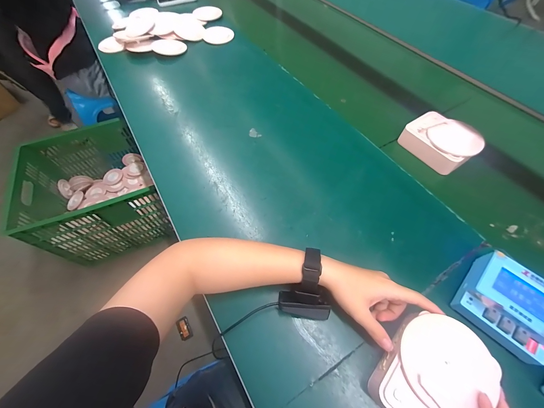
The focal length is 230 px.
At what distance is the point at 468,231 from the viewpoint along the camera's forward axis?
0.407 metres

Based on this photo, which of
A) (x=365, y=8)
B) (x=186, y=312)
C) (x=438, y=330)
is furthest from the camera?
(x=365, y=8)

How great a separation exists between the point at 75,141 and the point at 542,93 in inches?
75.35

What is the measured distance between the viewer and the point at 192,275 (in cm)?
30.9

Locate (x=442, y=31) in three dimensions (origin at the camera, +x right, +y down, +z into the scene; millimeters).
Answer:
(823, -834, 1131)

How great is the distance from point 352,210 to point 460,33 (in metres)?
1.232

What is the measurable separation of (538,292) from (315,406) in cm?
32.4

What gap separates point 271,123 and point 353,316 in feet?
1.414

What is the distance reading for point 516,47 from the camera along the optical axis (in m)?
0.868

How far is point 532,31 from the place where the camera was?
32.42 inches

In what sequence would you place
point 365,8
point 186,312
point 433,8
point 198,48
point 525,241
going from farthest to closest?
1. point 365,8
2. point 433,8
3. point 186,312
4. point 198,48
5. point 525,241

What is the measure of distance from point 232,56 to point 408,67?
110.8cm

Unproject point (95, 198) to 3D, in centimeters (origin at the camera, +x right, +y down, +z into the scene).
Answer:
(-89.0, -2.6, 117.6)

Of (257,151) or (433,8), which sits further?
(433,8)

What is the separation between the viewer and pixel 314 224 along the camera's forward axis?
41.8cm

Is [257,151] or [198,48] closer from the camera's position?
[257,151]

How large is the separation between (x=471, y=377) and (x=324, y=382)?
165 millimetres

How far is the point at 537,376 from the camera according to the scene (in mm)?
297

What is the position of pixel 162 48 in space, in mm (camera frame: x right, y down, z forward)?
(-337, -479, 719)

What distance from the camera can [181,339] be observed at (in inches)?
38.25

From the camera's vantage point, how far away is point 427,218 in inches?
16.51

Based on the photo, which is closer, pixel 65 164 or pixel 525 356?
pixel 525 356

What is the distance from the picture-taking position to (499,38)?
2.975 feet
